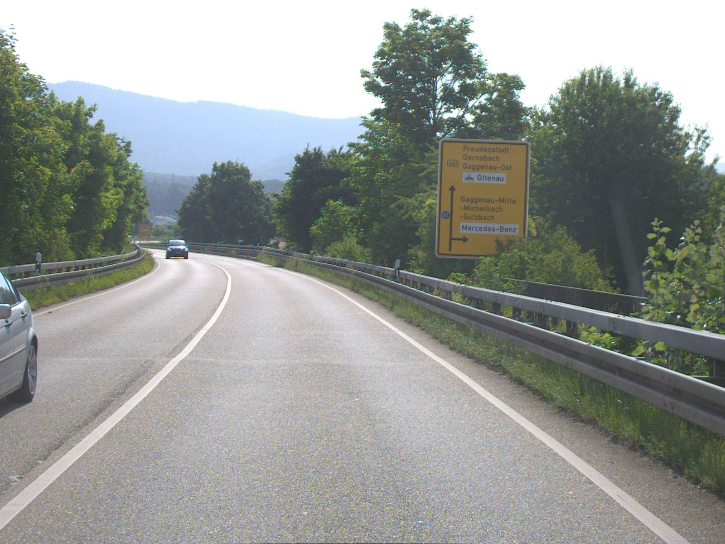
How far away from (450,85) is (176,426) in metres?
45.8

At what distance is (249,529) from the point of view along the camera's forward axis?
27.9ft

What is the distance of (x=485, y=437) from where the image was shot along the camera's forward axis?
12.7 m

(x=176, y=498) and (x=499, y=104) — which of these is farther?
(x=499, y=104)

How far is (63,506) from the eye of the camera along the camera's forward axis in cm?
904

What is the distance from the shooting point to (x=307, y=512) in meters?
8.95

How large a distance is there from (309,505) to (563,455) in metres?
2.95

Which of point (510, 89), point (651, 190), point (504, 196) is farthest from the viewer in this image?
point (651, 190)

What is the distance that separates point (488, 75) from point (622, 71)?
15.1 m

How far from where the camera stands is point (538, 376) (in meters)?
16.7

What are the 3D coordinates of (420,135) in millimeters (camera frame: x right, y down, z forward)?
(2132, -5021, 57499)

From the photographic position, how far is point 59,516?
8723 mm

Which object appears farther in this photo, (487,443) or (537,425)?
(537,425)

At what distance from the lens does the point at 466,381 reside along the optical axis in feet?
59.3

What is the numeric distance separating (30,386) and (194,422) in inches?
70.5

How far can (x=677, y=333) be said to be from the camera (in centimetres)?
1235

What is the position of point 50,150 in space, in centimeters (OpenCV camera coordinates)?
(-768, -297, 3808)

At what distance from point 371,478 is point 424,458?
38.3 inches

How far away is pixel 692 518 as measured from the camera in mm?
8965

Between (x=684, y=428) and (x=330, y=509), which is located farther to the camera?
(x=684, y=428)

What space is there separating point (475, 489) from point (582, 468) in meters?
1.28

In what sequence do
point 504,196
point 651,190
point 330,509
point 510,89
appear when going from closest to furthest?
point 330,509
point 504,196
point 510,89
point 651,190

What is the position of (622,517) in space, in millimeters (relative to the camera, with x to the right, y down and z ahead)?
(1485, 1391, 8904)
